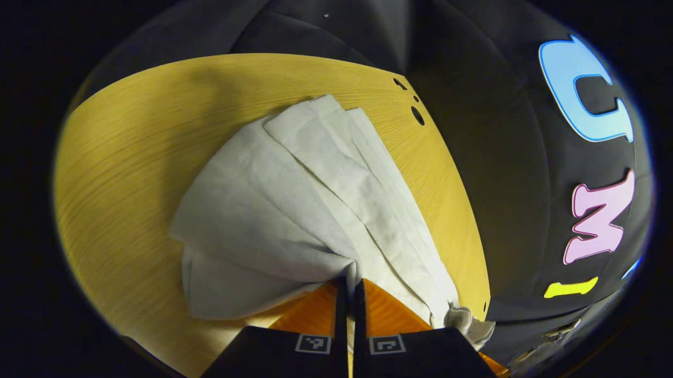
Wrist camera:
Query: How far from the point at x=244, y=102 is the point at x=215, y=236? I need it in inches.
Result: 4.5 in
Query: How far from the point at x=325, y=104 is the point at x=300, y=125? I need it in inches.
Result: 1.9 in
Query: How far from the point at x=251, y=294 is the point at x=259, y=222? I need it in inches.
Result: 2.0 in
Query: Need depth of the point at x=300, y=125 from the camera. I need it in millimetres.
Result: 155 mm
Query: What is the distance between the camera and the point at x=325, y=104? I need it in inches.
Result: 7.2 in
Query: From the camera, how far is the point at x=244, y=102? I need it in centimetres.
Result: 13.5 cm
